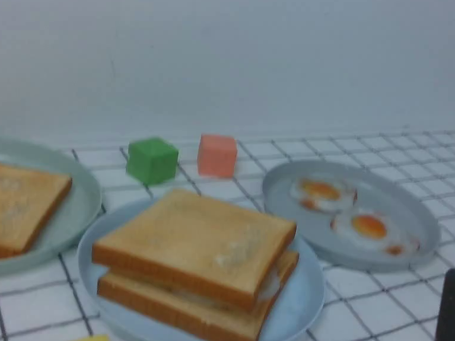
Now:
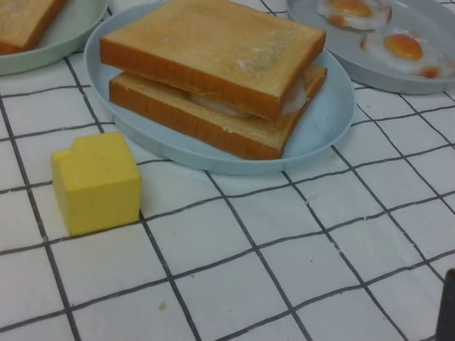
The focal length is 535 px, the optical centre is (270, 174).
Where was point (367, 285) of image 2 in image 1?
out of view
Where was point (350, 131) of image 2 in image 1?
[322, 312]
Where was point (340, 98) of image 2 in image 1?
[311, 280]
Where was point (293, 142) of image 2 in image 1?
[268, 327]
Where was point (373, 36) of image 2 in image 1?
[341, 216]
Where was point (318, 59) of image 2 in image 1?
[290, 245]
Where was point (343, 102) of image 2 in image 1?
[314, 285]
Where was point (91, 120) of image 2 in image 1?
[78, 315]
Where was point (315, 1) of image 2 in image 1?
[289, 186]
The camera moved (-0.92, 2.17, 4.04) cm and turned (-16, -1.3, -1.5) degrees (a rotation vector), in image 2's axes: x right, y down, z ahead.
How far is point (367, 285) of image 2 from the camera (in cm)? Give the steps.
Match in image 1: out of view, so can't triangulate
Estimated depth ≈ 29.0 cm
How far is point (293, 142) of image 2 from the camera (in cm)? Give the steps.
Match in image 1: (268, 327)
Lens distortion: small
With the camera's turn undone = (268, 327) rotated by (16, 1.3, 1.5) degrees = (278, 174)
Parallax in y = 174 - 142 = 32 px
Pixels from centre = 174 - 174 = 0 px
Depth = (focal length × move down - pixels from centre × move ahead) / parallax = (535 × 2.17 - 0 × 4.04) / 32 = (1160.95 - 0) / 32 = 1160.95 / 32 = 36.3 cm
